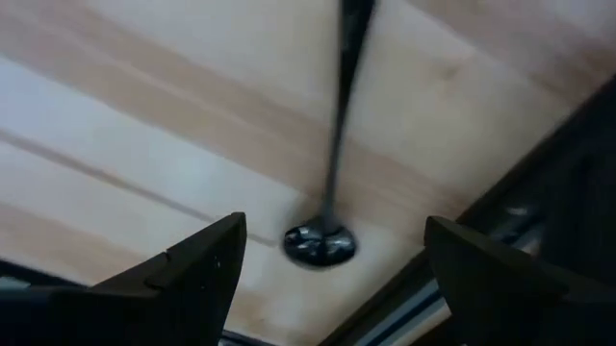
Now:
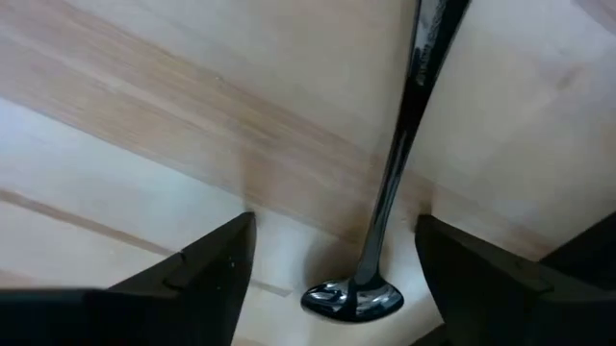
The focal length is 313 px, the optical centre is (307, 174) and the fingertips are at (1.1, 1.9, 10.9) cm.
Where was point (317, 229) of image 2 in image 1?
[289, 186]
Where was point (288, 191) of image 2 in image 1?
[265, 156]
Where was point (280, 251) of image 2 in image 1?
[265, 208]
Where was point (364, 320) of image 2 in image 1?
[331, 263]
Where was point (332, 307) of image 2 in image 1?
[307, 251]
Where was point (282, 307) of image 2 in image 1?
[270, 255]
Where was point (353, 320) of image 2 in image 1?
[324, 264]
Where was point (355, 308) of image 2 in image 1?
[326, 253]
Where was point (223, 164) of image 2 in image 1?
[214, 133]
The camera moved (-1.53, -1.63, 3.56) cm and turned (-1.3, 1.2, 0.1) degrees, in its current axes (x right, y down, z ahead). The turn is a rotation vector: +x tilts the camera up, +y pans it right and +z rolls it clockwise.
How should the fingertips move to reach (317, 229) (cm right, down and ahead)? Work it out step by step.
Match in image 1: (289, 186)
Lens distortion: small
With the camera's turn undone = (289, 186) rotated by (1.3, -1.2, -0.1) degrees = (282, 179)
Disparity in y = 179 - 229 = -50 px
Pixels from centre = 179 - 174 = 5 px
Depth = (focal length · move down - pixels from centre · move ahead) / disparity = (313 · (-1.63) - 5 · 3.56) / (-50) = (-510.19 - 17.8) / (-50) = -527.99 / (-50) = 10.6 cm
Right of the camera = (x - centre x) · depth / focal length = (317 - 307) · 10.6 / 313 = 0.3 cm
Down from the camera = (y - centre y) · depth / focal length = (229 - 174) · 10.6 / 313 = 1.9 cm
Offset = (right, down, depth) - fingertips = (0.3, 1.9, 10.6) - (1.1, 1.9, 10.9) = (-0.8, 0.0, -0.3) cm
Would closing now pinch that exact spot? yes
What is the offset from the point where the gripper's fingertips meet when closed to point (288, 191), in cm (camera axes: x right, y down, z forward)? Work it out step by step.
Match in image 1: (265, 156)
Lens distortion: small
With the camera's turn undone = (265, 156) rotated by (1.3, -1.2, -0.1) degrees = (258, 149)
Disparity in y = 149 - 191 = -42 px
Pixels from centre = 149 - 174 = -25 px
Depth = (focal length · move down - pixels from centre · move ahead) / disparity = (313 · (-1.63) - (-25) · 3.56) / (-42) = (-510.19 - (-89)) / (-42) = -421.19 / (-42) = 10.0 cm
Right of the camera = (x - centre x) · depth / focal length = (288 - 307) · 10.0 / 313 = -0.6 cm
Down from the camera = (y - centre y) · depth / focal length = (191 - 174) · 10.0 / 313 = 0.5 cm
Offset = (right, down, depth) - fingertips = (-0.6, 0.5, 10.0) - (1.1, 1.9, 10.9) = (-1.7, -1.4, -0.9) cm
Would closing now pinch that exact spot? maybe
